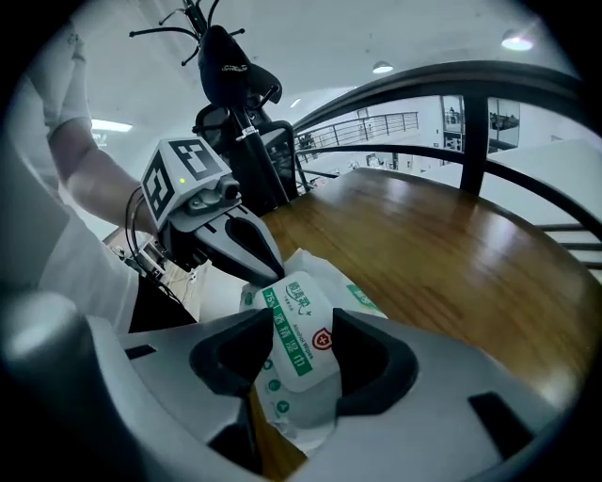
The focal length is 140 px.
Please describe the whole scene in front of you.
A white and green packet is held between dark gripper jaws beside a brown wooden surface, while a second gripper with a marker cube reaches towards it. A person in a pale top stands on the left. Behind them is a bright indoor space with dark curved bars, a railing and ceiling lights.

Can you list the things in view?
I can see a white and green packet, gripper jaws, another gripper with a black and white marker cube, a wooden surface, black railings, a person's arm and ceiling lights.

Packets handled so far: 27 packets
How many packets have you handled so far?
I have handled 27 packets so far.

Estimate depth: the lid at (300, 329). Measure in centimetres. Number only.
10

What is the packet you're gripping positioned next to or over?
It is over the edge of a brown wooden surface, just below the tip of the other gripper.

